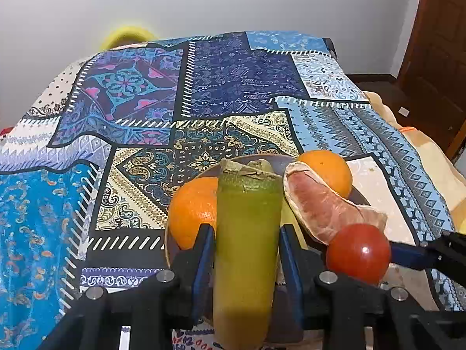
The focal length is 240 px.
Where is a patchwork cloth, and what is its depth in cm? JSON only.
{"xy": [66, 210], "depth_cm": 18.6}
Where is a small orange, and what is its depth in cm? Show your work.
Location: (329, 166)
Endpoints: (309, 150), (352, 185)
Size in the image = sqrt((352 - 309)**2 + (185 - 150)**2) = 55 px
Real size ~ 5.2 cm
Distance from the camera = focal length * real size / size in the image = 240 * 5.2 / 55 = 22.7 cm
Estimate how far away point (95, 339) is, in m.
0.044
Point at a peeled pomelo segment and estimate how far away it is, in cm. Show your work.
Location: (322, 211)
Endpoints: (311, 236), (338, 194)
Size in the image = sqrt((338 - 311)**2 + (236 - 194)**2) = 50 px
Real size ~ 4.1 cm
Distance from the camera = focal length * real size / size in the image = 240 * 4.1 / 50 = 19.7 cm
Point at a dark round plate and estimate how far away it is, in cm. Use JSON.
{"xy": [283, 332], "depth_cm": 13.8}
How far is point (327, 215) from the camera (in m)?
0.185
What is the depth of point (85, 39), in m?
0.833
